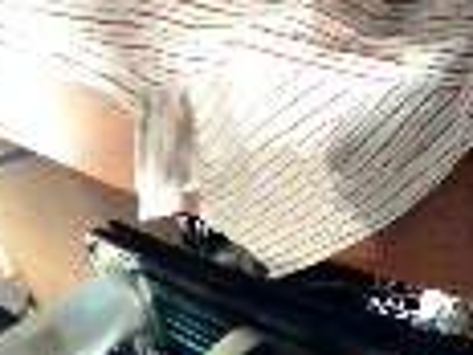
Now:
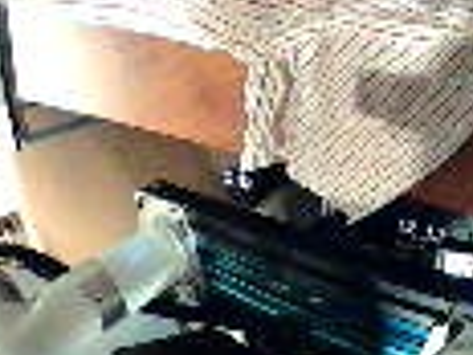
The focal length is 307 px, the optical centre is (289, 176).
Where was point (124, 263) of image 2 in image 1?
[72, 316]
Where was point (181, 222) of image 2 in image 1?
[134, 271]
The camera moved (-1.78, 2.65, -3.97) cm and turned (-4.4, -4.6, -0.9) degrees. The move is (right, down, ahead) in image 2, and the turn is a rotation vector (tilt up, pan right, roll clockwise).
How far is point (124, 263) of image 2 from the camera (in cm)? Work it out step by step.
Match in image 1: (72, 316)
Lens distortion: too large to triangulate
Depth ≈ 37.9 cm
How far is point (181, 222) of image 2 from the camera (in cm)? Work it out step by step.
Match in image 1: (134, 271)
Lens distortion: too large to triangulate
Depth ≈ 42.9 cm
